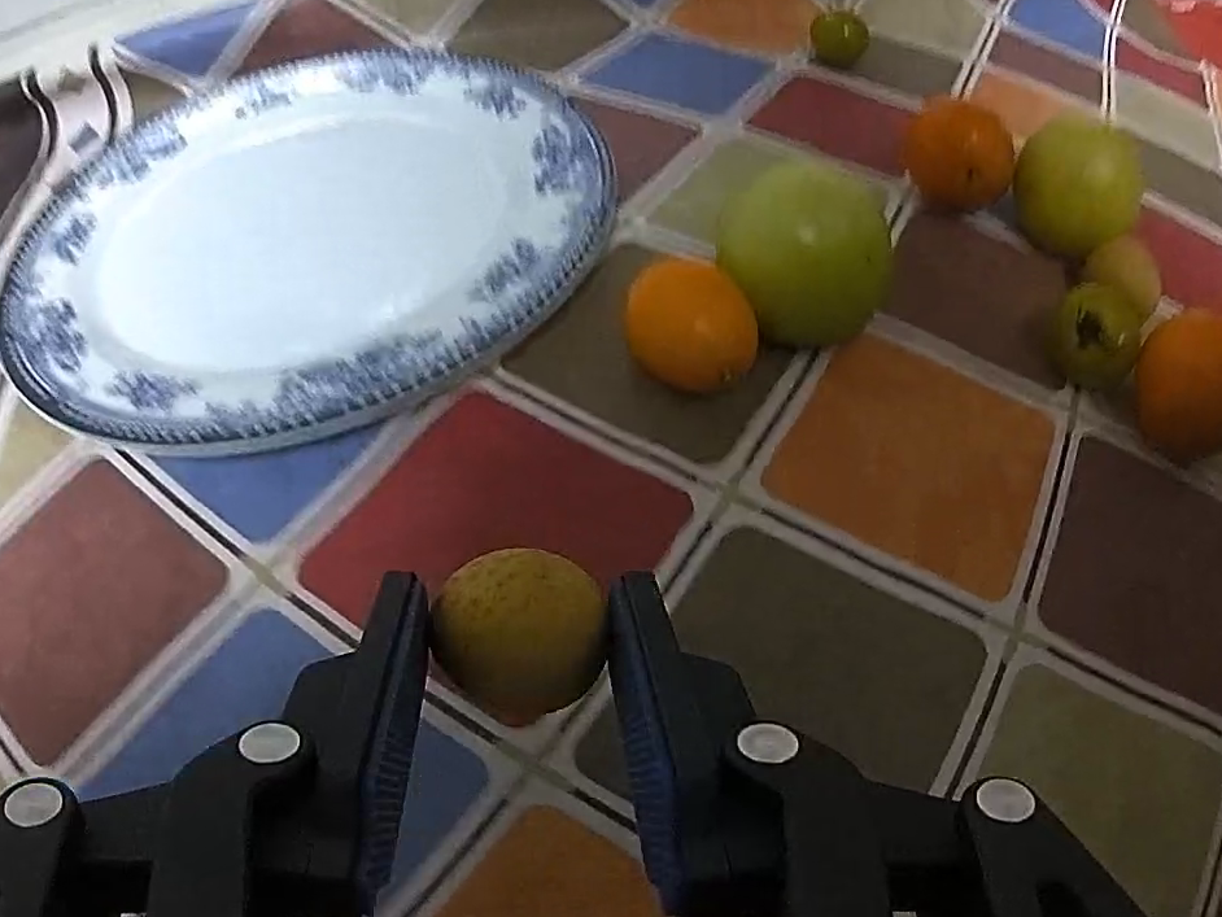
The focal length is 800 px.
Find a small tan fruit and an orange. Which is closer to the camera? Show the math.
Small tan fruit: pixel (522, 614), depth ≈ 10.6 cm
Orange: pixel (688, 315), depth ≈ 18.6 cm
Compare the depths: 10.6 < 18.6
Closer to the camera: small tan fruit
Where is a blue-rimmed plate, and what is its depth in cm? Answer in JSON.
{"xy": [299, 252], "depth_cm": 25.1}
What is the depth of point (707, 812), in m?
0.068
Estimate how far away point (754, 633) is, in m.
0.156
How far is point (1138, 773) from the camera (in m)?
0.119
